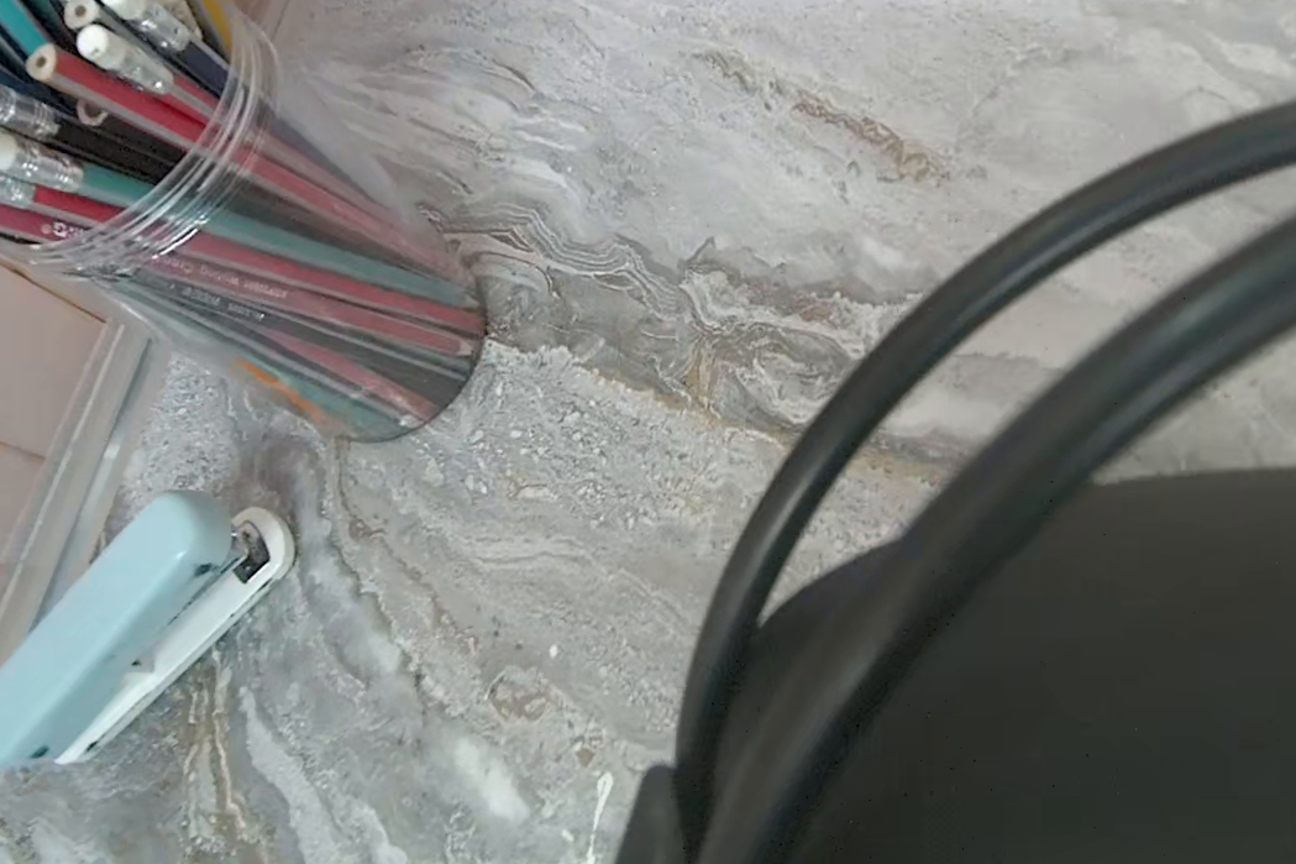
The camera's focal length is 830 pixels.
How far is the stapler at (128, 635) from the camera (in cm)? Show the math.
Real size: about 4.9 cm
Edge pixels: (75, 582), (173, 680)
Size in pixels = sqrt((173 - 75)^2 + (680 - 582)^2) = 139 px
Depth = focal length * real size / size in pixels = 830 * 4.9 / 139 = 29.3 cm
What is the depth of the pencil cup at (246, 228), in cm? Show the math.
Real size: about 8.0 cm
Edge pixels: (177, 348), (315, 111)
Size in pixels = sqrt((315 - 177)^2 + (348 - 111)^2) = 274 px
Depth = focal length * real size / size in pixels = 830 * 8.0 / 274 = 24.2 cm
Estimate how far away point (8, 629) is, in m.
0.38
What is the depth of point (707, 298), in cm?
32.7
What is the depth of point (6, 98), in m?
0.17
